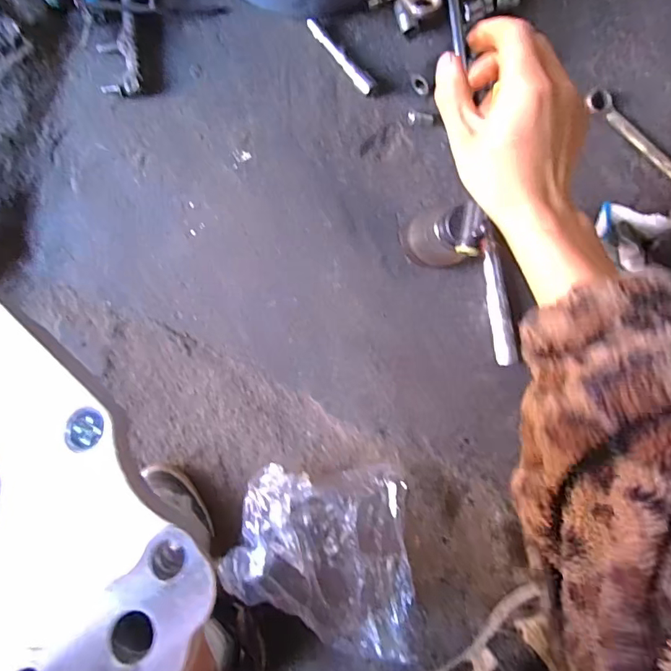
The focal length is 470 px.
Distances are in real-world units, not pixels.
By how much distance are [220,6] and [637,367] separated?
606 millimetres

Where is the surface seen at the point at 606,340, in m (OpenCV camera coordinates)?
(0.138, 0.001, 0.262)

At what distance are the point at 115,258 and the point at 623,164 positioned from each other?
0.664 metres

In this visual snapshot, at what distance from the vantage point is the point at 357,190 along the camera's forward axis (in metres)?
0.565

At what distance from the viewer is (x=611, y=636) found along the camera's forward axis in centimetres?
27.3

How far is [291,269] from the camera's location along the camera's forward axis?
577 mm

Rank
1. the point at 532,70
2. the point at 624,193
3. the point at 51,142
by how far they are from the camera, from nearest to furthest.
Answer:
the point at 532,70 < the point at 51,142 < the point at 624,193

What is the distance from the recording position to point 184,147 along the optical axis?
1.801ft

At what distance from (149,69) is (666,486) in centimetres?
63.1

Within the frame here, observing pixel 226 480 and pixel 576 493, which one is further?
pixel 226 480

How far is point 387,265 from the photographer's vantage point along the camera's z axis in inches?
22.60

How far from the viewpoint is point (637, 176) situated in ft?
1.983

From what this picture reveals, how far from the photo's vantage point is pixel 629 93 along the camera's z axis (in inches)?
24.08

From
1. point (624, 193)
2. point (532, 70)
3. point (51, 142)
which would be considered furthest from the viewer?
point (624, 193)

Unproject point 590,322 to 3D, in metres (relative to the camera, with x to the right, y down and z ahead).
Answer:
(0.133, -0.009, 0.265)

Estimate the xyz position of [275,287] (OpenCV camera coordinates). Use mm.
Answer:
(-79, -62, 586)

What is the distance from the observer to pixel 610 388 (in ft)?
0.848

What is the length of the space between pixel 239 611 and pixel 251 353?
281mm

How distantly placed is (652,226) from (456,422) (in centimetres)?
32.1

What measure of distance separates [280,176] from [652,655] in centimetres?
50.5

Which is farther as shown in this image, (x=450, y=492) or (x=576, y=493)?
(x=450, y=492)

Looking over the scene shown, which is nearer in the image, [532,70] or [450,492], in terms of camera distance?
[532,70]

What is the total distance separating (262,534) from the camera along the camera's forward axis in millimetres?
552
